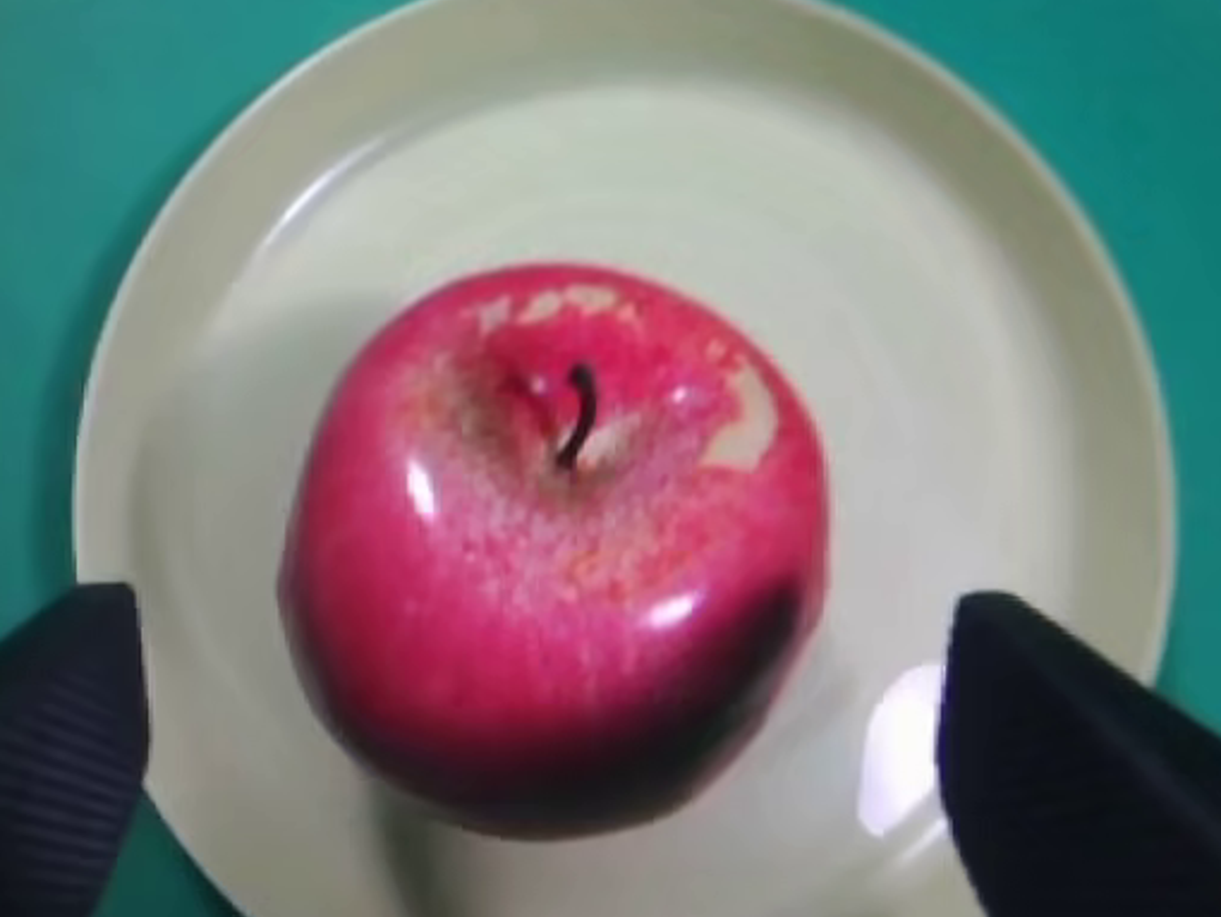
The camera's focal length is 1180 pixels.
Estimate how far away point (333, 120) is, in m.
0.237
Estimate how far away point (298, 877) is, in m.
0.201
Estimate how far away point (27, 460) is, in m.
0.232
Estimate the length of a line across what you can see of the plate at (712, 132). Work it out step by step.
Physical size ≈ 20.8 cm
Edges: (80, 448), (1169, 448)
Size in the image = 1169 - 80 = 1089 px
